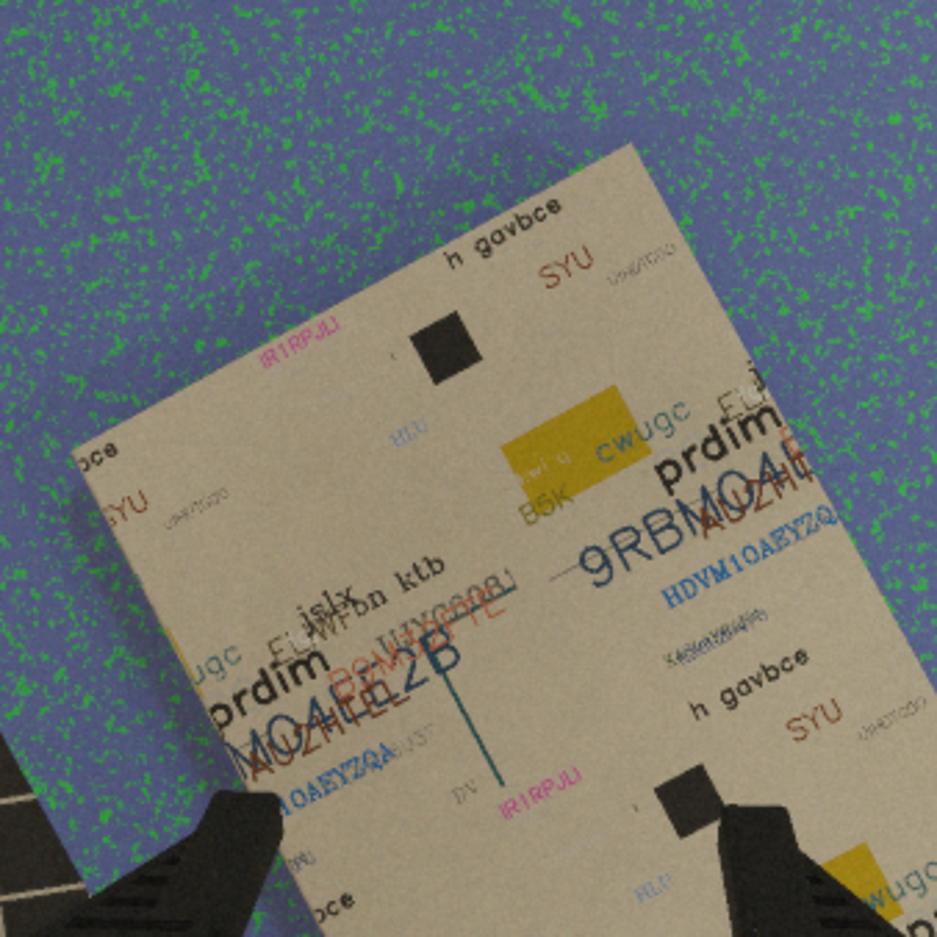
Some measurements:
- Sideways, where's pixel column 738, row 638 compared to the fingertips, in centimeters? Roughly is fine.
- 5 cm to the right
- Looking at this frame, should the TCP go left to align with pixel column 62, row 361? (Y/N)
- Y
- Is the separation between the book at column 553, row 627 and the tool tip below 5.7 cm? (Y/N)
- N
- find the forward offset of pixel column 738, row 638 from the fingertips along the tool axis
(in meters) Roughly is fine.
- 0.09 m
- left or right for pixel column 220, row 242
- Left
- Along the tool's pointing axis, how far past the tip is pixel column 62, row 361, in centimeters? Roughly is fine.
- 14 cm
